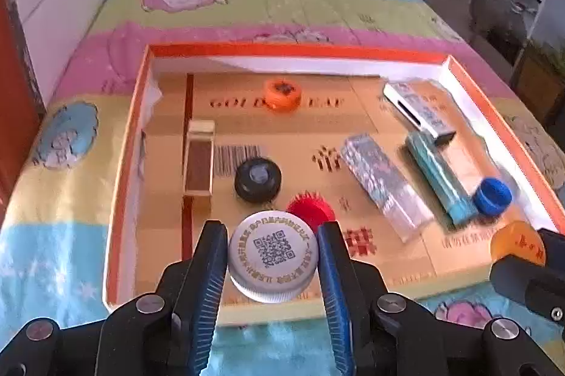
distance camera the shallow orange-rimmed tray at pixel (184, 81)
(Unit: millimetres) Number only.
327

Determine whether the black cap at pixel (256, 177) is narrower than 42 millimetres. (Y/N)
Y

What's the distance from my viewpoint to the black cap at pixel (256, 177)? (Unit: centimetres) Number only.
23.6

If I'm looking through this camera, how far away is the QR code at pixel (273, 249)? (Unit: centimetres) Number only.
11.7

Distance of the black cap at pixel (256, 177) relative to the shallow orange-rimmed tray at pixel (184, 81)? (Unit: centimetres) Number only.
13.6

